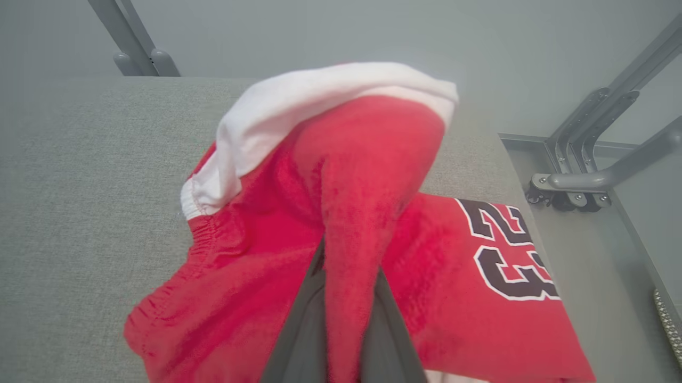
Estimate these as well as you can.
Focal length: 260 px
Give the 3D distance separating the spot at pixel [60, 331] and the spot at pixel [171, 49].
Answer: Close to 22.2 inches.
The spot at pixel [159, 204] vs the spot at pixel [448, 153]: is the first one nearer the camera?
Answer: Yes
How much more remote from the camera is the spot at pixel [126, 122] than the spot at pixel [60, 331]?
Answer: 4.8 inches, approximately.
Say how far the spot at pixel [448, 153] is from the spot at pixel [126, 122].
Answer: It comes to 13.1 inches.
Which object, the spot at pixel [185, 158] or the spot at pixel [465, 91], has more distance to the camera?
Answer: Farther: the spot at pixel [465, 91]
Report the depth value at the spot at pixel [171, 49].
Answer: Estimated at 20.4 inches.
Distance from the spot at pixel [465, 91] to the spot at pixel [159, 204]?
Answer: I'd say 22.7 inches.
